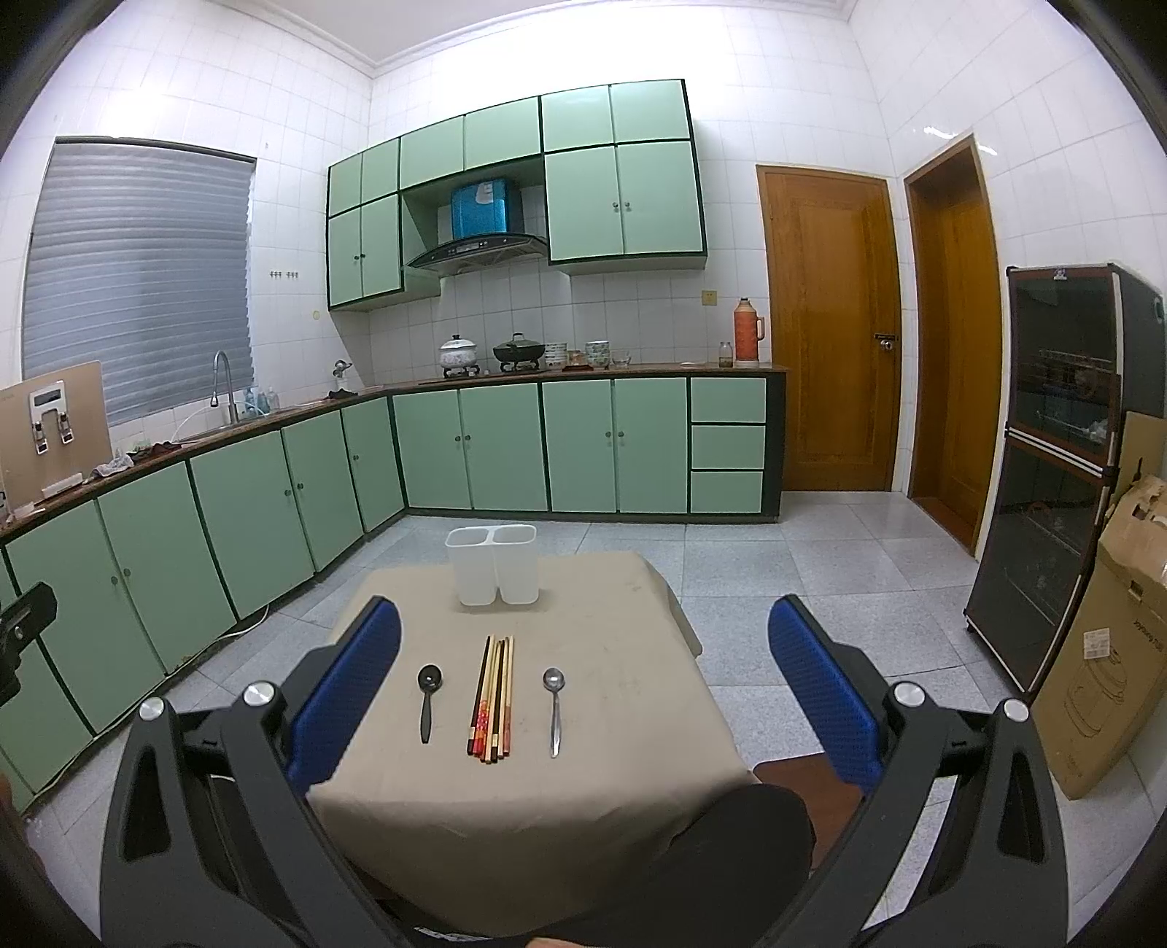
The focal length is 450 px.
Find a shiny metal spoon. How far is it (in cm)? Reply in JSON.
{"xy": [553, 680], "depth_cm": 55.9}
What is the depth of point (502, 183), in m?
2.15
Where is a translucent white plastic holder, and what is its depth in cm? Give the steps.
Location: (492, 561)
Endpoints: (453, 566), (536, 563)
Apparent size = √((536 - 453)² + (566 - 563)²) = 83 px
True size ≈ 14.1 cm
Depth = focal length · true size / apparent size = 450 · 14.1 / 83 = 76.4 cm
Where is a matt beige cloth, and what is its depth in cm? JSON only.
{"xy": [508, 847], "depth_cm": 35.3}
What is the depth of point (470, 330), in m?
2.75
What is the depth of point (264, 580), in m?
1.51
